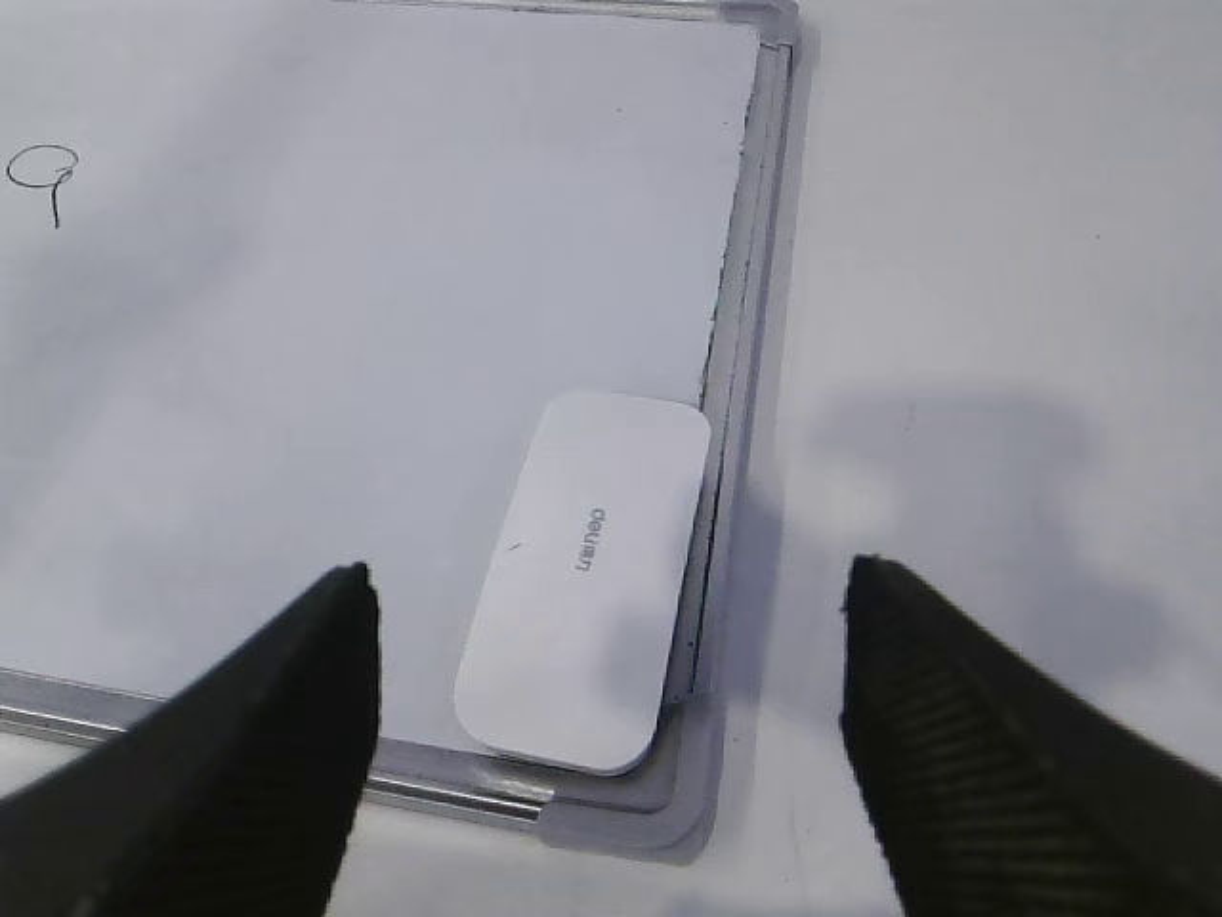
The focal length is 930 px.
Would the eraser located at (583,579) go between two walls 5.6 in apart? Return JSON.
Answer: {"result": true}
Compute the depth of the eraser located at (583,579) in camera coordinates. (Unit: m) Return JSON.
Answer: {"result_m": 0.325}
